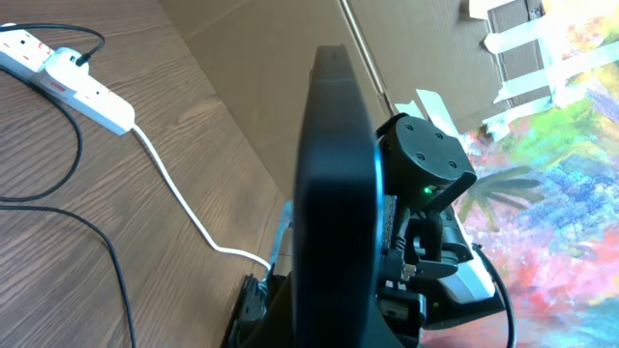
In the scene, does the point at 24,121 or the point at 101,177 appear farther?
the point at 101,177

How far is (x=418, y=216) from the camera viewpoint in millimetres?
260

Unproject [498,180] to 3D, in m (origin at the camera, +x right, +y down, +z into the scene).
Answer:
(0.614, 0.018, 1.020)

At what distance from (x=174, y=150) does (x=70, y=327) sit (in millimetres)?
378

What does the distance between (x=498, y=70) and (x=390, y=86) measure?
29.1 cm

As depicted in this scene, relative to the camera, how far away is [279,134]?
3.251ft

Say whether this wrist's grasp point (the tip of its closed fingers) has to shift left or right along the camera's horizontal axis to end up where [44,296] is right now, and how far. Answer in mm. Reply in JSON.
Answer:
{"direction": "left", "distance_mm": 319}

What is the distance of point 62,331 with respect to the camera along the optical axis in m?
0.377

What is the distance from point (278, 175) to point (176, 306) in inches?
23.23

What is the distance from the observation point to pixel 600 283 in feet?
3.852

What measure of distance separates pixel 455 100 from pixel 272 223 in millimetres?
644

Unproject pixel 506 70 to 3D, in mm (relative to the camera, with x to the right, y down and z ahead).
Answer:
(534, -285, 849)

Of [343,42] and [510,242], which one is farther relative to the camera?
[510,242]

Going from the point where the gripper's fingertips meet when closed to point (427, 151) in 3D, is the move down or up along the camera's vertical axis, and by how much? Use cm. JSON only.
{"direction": "up", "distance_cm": 5.0}

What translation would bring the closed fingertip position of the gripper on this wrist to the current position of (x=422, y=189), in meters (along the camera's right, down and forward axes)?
(0.076, -0.023, 0.115)

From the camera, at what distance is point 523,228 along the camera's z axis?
110.3 centimetres

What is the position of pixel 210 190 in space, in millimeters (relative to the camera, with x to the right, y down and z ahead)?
(-234, 38, 735)

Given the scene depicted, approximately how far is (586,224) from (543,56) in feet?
2.078

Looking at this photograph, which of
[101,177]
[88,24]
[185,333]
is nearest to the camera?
[101,177]

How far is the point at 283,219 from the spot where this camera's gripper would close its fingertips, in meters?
0.935

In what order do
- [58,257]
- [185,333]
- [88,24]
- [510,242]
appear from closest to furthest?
[58,257]
[185,333]
[88,24]
[510,242]

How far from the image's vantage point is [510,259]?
117.7cm

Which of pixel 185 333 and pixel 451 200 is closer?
pixel 451 200

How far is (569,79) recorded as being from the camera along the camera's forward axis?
850 millimetres

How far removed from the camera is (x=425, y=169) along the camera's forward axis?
200 mm

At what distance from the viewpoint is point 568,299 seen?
4.052 ft

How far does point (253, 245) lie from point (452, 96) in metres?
0.690
